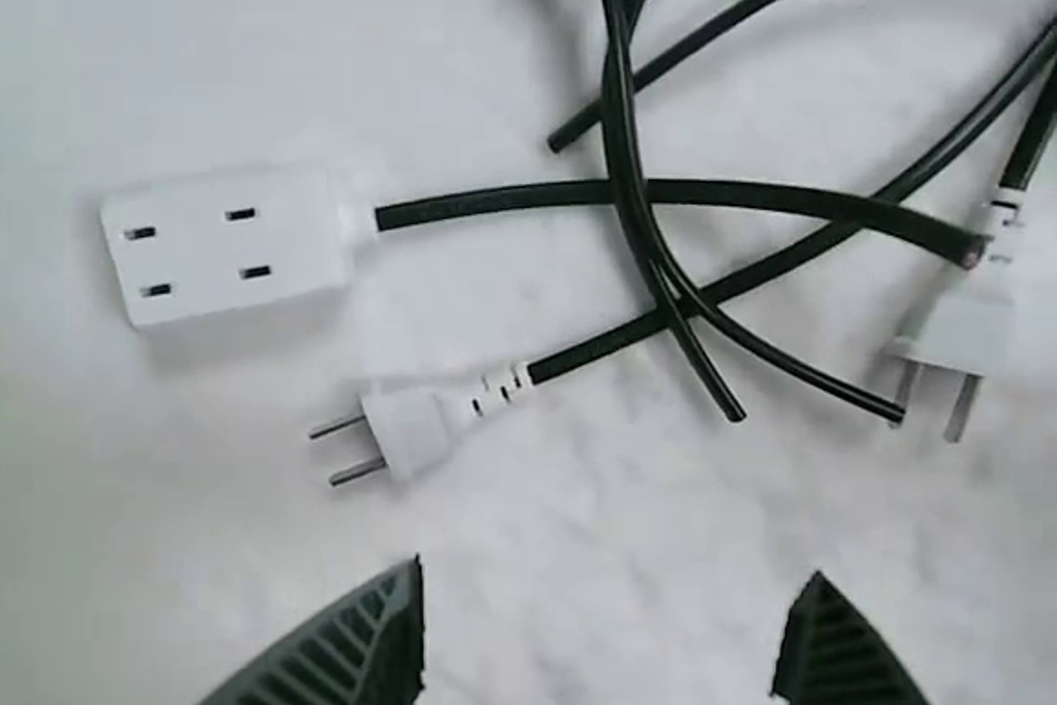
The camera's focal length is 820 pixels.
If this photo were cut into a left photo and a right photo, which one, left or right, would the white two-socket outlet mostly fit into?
left
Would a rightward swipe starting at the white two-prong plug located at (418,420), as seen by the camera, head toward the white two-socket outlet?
no
